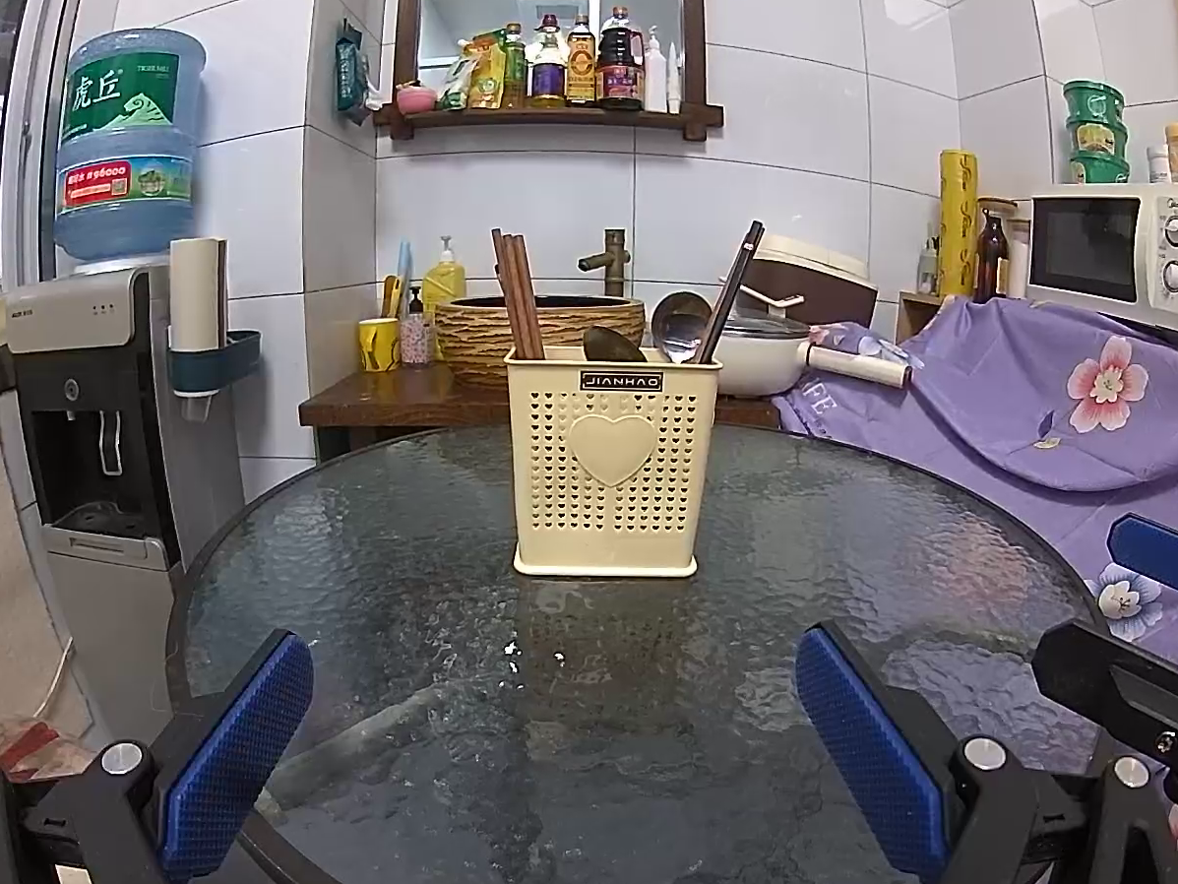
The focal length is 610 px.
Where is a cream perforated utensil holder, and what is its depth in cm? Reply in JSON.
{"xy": [612, 470], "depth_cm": 40.5}
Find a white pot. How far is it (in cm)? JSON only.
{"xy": [755, 361], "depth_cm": 92.6}
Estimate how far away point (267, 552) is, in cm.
45.0
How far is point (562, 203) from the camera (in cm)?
127.6
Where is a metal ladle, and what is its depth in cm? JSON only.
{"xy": [681, 327], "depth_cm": 42.7}
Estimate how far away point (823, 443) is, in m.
0.765
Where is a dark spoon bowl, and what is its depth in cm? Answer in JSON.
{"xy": [612, 347], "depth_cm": 38.0}
